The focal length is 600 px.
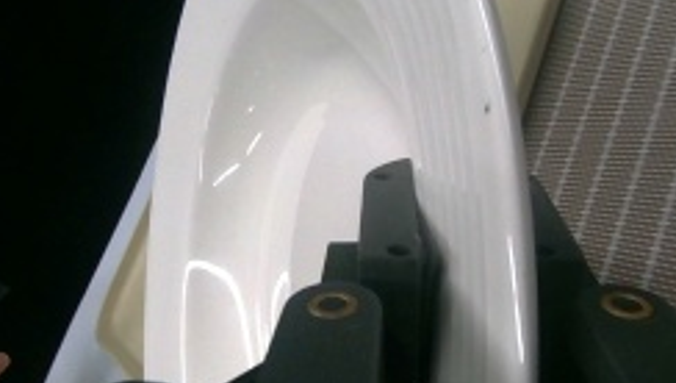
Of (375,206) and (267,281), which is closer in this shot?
(375,206)

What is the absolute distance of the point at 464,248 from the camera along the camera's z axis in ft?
0.260

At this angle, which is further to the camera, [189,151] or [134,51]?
[134,51]

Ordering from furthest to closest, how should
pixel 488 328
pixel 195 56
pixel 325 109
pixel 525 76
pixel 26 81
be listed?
pixel 26 81 → pixel 195 56 → pixel 525 76 → pixel 325 109 → pixel 488 328

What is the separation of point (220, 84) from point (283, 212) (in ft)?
0.170

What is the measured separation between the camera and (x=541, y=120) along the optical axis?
0.673 ft

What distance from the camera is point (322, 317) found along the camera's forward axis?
0.075 m

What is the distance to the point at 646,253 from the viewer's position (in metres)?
0.155

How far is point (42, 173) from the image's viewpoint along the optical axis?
0.889 m

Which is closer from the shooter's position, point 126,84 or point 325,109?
point 325,109

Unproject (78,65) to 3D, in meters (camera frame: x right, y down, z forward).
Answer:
(-0.357, -0.175, 0.875)

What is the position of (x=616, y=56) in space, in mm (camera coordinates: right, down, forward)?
(91, -44, 189)

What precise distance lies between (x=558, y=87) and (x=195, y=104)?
132mm

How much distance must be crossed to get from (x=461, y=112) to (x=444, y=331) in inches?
1.19

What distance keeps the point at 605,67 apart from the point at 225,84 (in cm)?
13.0

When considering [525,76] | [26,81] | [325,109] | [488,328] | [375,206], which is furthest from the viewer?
[26,81]

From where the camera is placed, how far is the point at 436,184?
9.1cm

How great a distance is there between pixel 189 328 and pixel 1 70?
0.774 meters

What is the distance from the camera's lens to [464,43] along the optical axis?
3.15 inches

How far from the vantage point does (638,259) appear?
6.17 inches

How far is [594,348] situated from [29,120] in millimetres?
929

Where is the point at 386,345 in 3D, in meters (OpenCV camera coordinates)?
(0.007, 0.021, 0.083)

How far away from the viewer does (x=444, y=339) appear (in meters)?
0.081
